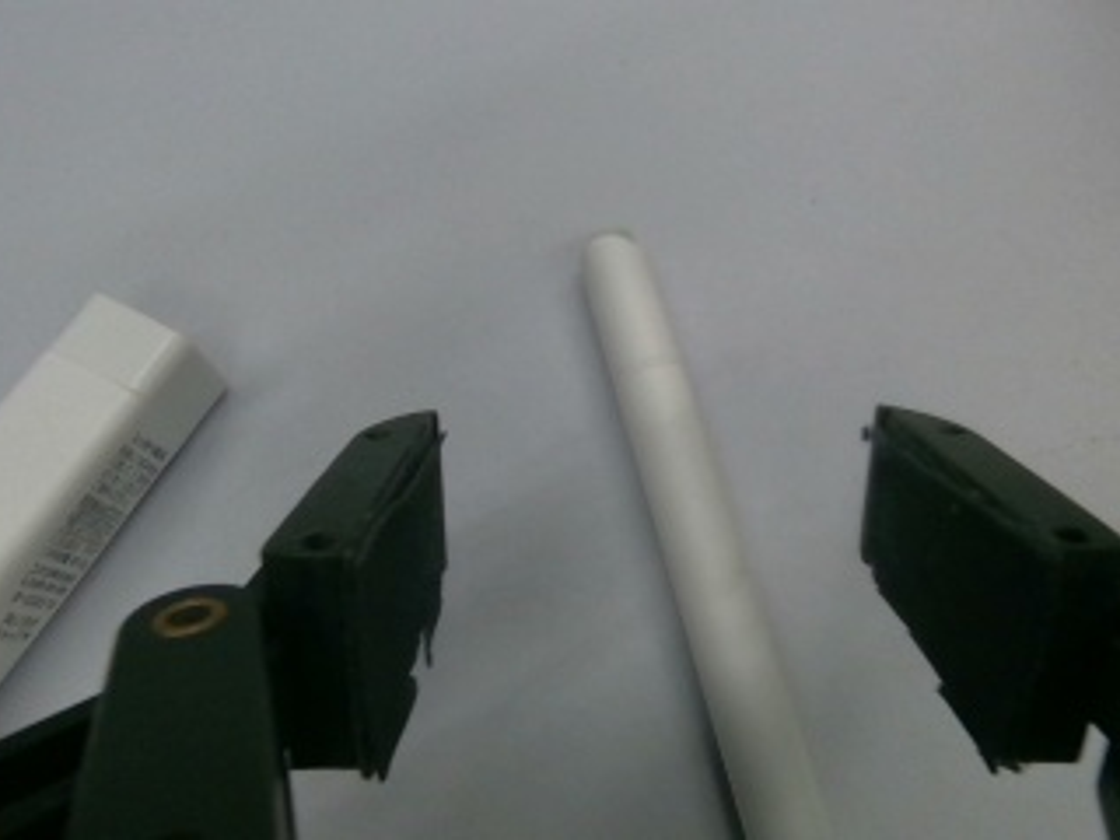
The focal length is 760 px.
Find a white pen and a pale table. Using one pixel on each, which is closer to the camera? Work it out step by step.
White pen: at (691, 540), depth ~ 12.2 cm
Pale table: at (887, 211), depth ~ 15.9 cm
Depths: 12.2 < 15.9
Closer to the camera: white pen
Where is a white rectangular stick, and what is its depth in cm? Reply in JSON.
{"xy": [1, 526], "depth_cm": 10.8}
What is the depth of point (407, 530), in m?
0.08
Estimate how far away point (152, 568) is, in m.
0.13
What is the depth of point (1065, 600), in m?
0.07
